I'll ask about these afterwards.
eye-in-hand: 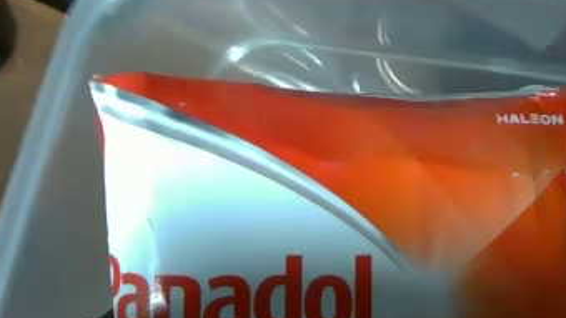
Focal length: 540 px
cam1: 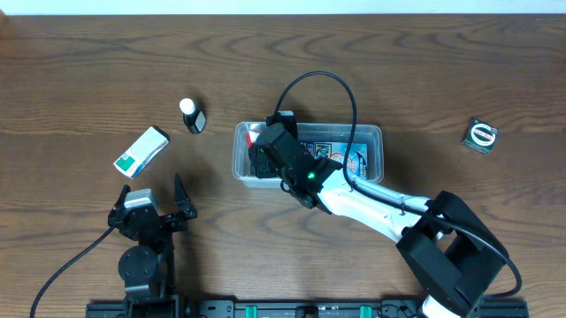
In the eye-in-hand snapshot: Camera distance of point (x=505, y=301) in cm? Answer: Approximately 6.6 cm.
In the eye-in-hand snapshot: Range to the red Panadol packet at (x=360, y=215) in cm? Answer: Approximately 6.7 cm.
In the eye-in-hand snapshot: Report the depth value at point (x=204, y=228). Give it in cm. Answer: Approximately 7.0 cm.
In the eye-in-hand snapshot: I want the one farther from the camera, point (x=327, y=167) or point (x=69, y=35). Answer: Point (x=69, y=35).
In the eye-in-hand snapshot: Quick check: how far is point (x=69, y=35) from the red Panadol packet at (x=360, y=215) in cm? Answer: Approximately 6.3 cm.
